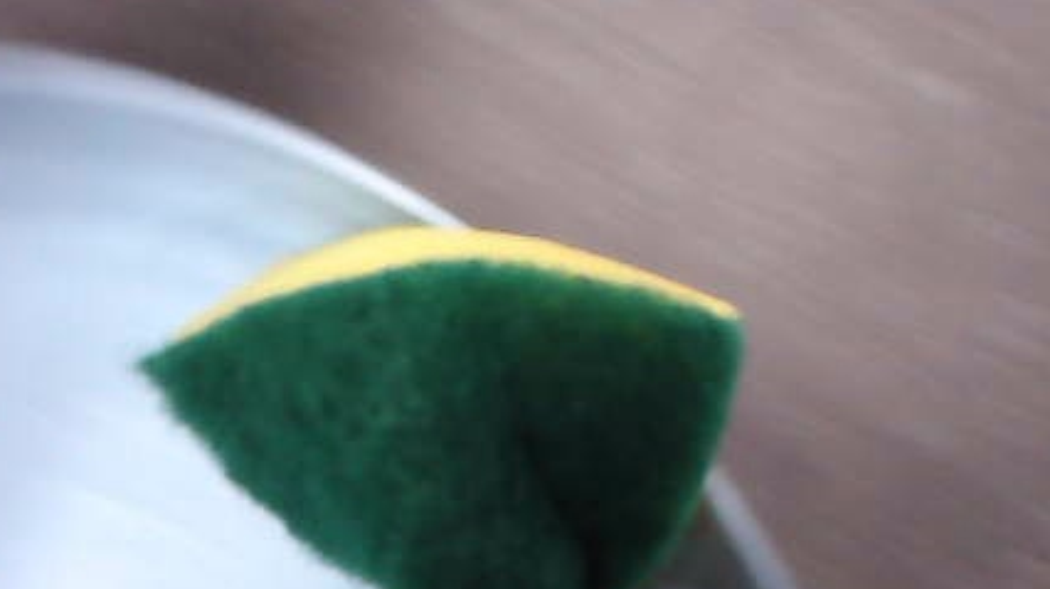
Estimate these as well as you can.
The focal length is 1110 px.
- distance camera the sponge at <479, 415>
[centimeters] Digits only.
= 10.9
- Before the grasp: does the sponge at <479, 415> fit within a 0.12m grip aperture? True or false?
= true
